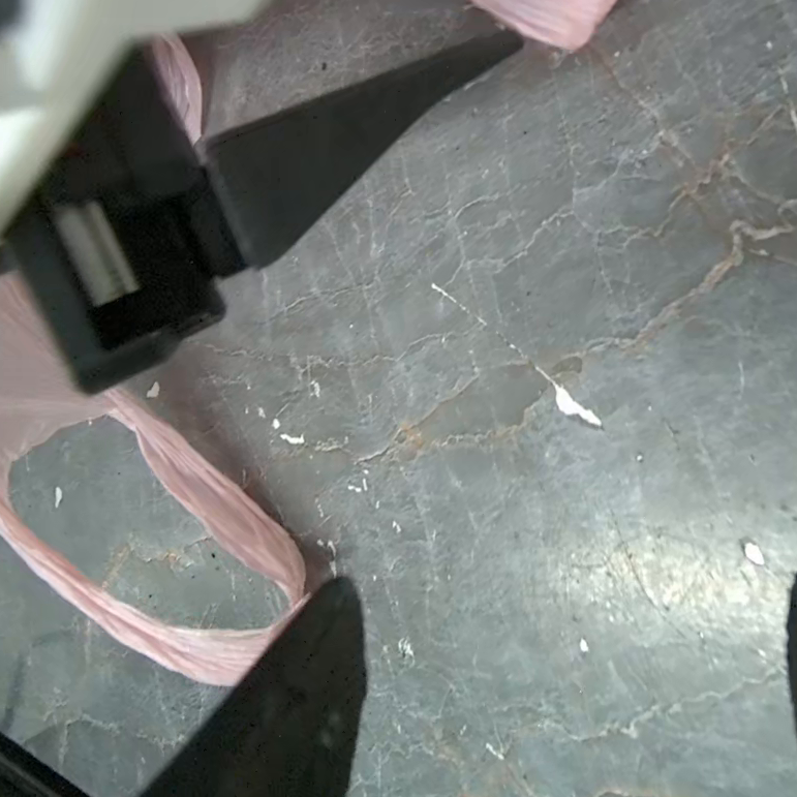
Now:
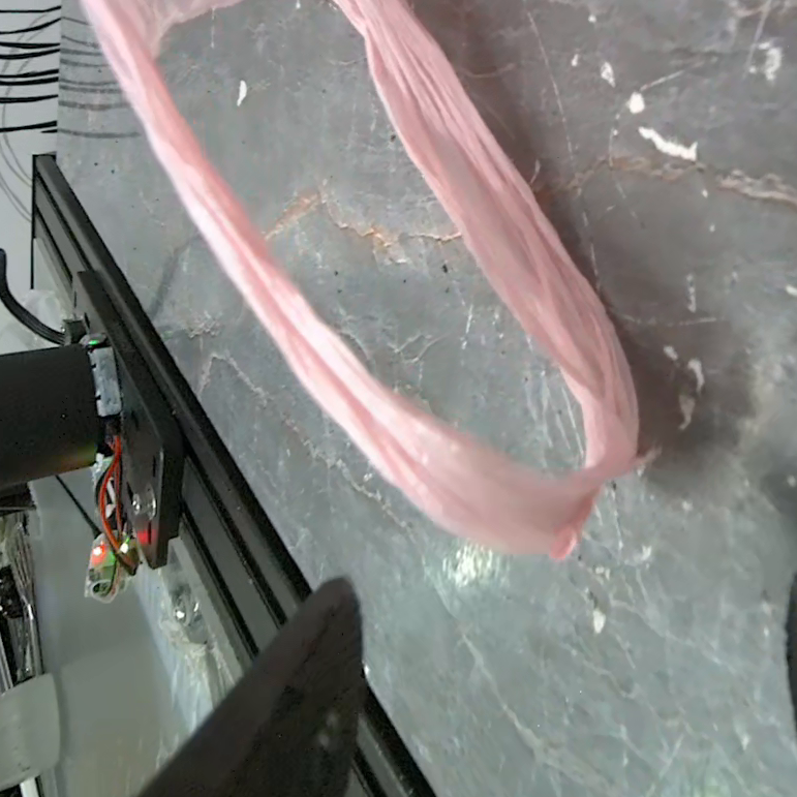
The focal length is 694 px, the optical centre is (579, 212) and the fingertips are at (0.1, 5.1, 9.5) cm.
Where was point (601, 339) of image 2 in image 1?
[289, 551]
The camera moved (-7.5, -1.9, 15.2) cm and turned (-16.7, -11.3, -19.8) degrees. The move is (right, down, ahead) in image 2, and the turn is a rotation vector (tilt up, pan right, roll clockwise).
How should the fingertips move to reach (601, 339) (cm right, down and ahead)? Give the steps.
Same point in image 1: (289, 551)
Lens distortion: small
Without the rotation = (289, 551) rotated by (16.7, 11.3, 19.8) degrees = (401, 238)
Shift in x = 401 − 601 = -200 px
Pixels from centre = 401 − 579 = -178 px
Depth = (focal length × move right − pixels from centre × move ahead) ÷ shift = (694 × (-7.5) − (-178) × 15.2) ÷ (-200) = (-5205 − (-2705.6)) ÷ (-200) = -2499.4 ÷ (-200) = 12.5 cm
Right of the camera ≈ 0.4 cm
Down from the camera ≈ 2.1 cm
From the fingertips = (right, down, depth) − fingertips = (0.4, 2.1, 12.5) − (0.1, 5.1, 9.5) = (0.3, -3.0, 3.0) cm
Between the fingers? no
